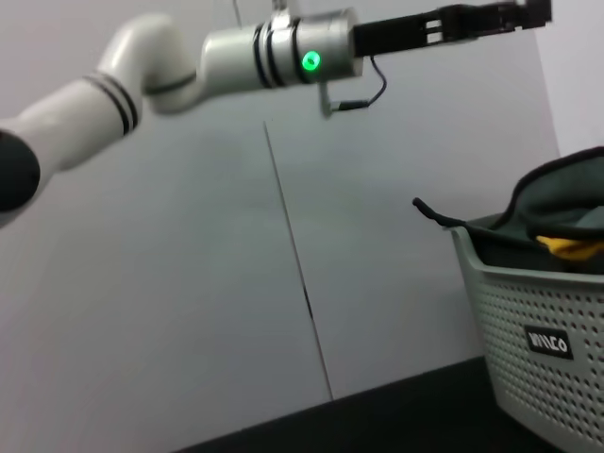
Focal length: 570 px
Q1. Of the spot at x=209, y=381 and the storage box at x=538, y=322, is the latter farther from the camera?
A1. no

